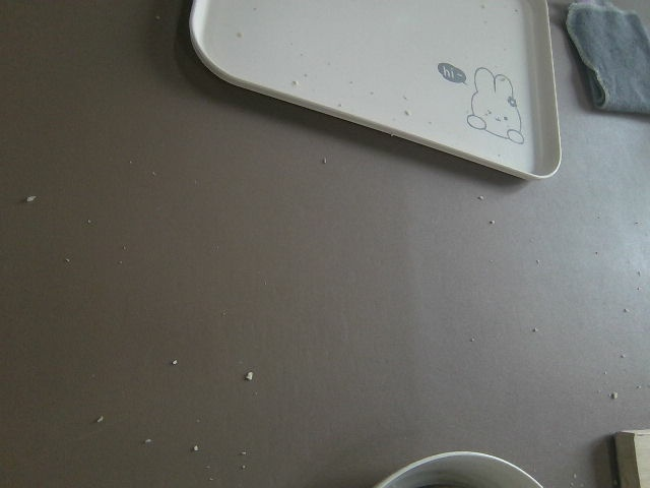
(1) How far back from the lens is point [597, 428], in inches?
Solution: 13.9 inches.
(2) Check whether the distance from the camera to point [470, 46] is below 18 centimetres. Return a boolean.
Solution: False
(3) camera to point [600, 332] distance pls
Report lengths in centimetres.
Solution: 38.0 centimetres.
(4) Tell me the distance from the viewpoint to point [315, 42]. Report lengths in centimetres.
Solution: 33.2 centimetres.
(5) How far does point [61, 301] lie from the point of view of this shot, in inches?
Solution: 9.0 inches.
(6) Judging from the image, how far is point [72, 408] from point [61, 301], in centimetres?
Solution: 5.1 centimetres.
